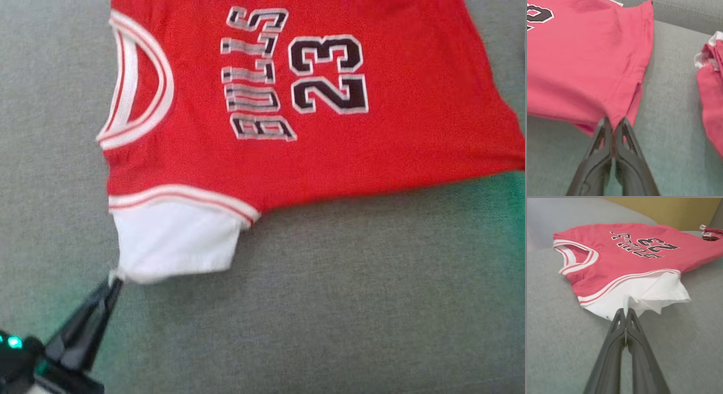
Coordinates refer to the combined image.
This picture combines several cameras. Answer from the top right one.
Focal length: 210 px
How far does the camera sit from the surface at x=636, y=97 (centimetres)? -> ~17.1 cm
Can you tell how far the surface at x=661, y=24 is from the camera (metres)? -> ~0.323 m
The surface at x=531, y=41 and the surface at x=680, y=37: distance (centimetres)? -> ~19.5 cm
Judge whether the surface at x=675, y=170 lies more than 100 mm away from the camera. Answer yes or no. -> Yes
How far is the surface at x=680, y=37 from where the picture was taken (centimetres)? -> ~30.0 cm
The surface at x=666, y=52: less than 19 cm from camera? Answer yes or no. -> No
